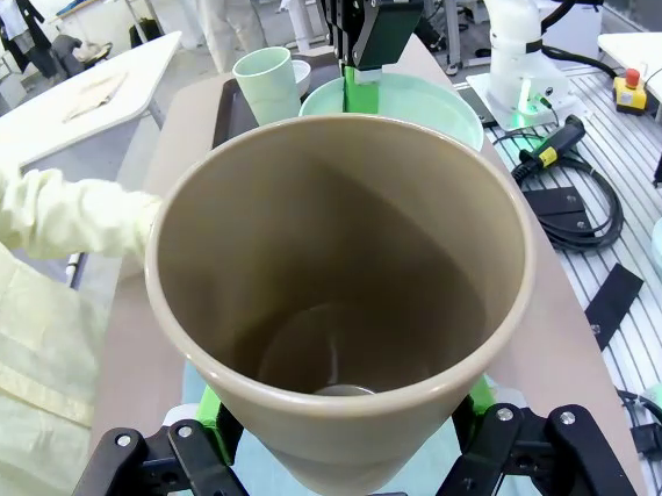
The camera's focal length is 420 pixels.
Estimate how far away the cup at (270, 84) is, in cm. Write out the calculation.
Real size ≈ 7.7 cm
Edges: (243, 92), (294, 78)
Size in pixels = √((294 − 243)² + (92 − 78)²) = 53 px
Distance from the camera = focal length × real size / size in pixels = 420 × 7.7 / 53 = 61.0 cm
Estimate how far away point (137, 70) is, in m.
1.216
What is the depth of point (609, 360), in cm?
47.6
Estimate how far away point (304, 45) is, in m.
2.248
